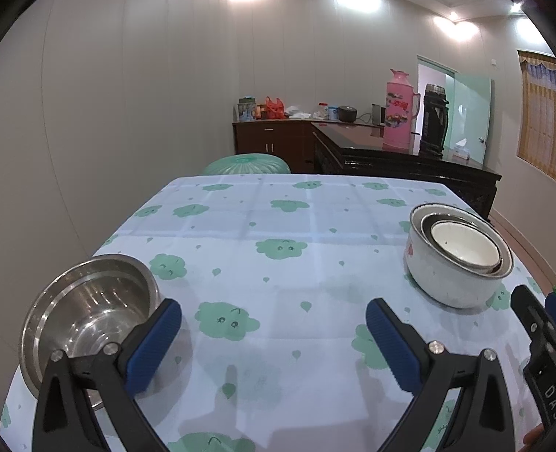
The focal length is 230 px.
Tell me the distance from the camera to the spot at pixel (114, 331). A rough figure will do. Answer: I'd say 0.17 m.
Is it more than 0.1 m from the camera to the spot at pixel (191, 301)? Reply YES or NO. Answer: YES.
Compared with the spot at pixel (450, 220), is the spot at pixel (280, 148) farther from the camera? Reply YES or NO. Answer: YES.
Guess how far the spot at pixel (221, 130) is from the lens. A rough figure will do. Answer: Approximately 1.96 m.
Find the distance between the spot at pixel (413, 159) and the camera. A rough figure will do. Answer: I'd say 0.73 m.
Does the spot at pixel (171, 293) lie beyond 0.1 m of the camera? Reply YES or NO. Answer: YES.
